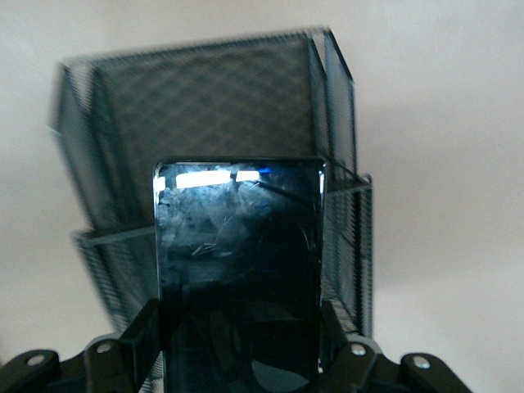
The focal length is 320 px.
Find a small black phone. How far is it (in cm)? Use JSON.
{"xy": [239, 220], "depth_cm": 13.4}
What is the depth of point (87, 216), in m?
0.27
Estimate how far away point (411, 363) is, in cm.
10.3
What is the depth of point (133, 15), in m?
0.33
